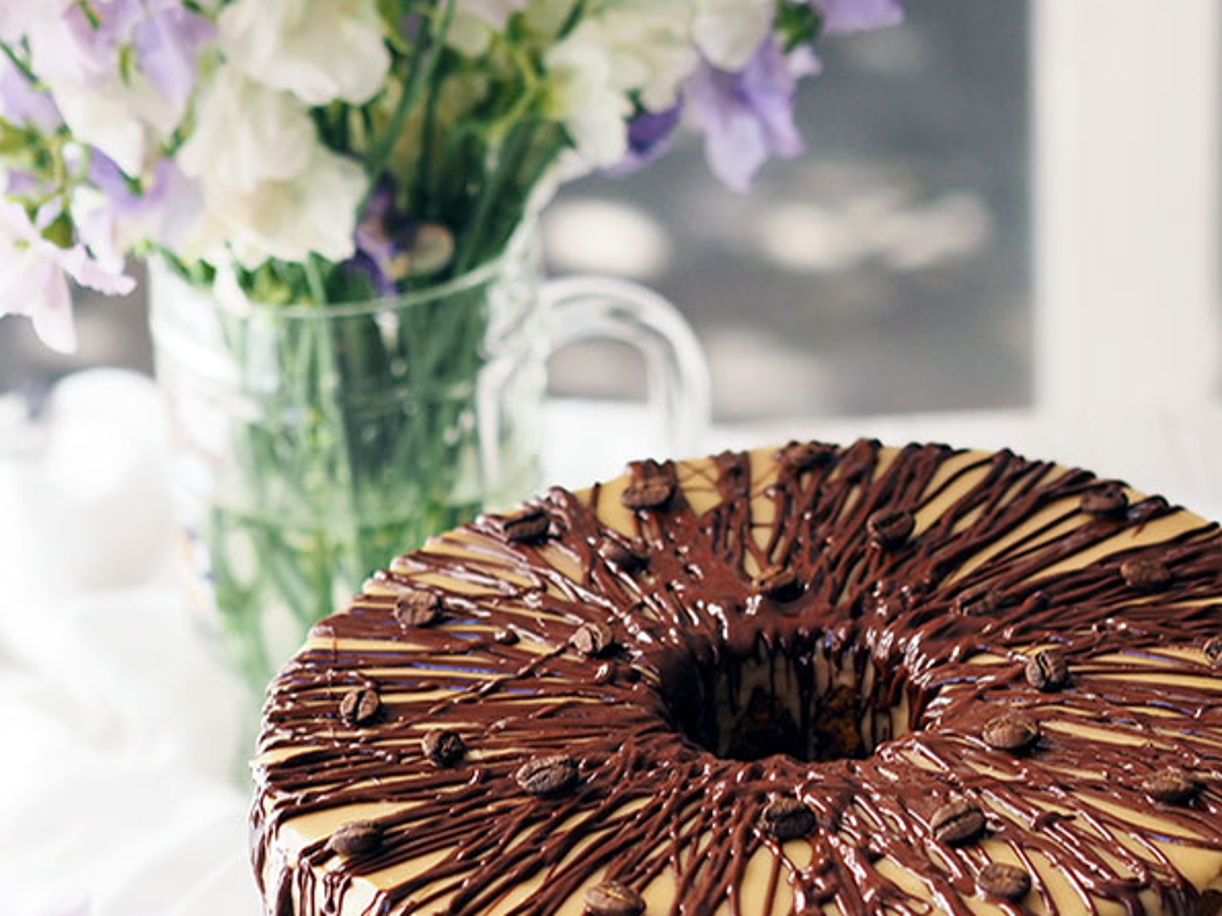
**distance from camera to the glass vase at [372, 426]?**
0.842 meters

